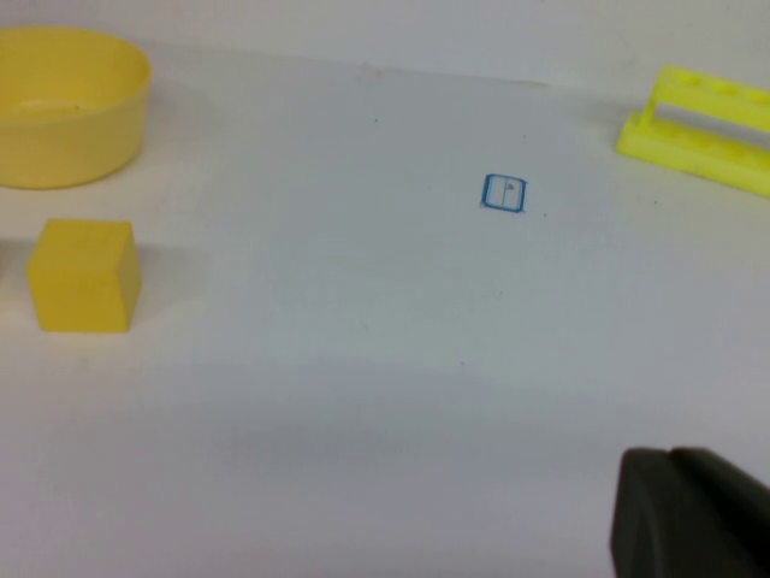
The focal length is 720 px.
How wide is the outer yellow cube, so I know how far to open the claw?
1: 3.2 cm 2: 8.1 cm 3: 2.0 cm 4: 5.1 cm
4
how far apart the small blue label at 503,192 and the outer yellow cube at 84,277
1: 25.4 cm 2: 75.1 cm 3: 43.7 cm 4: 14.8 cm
1
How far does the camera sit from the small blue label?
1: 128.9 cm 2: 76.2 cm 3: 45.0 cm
3
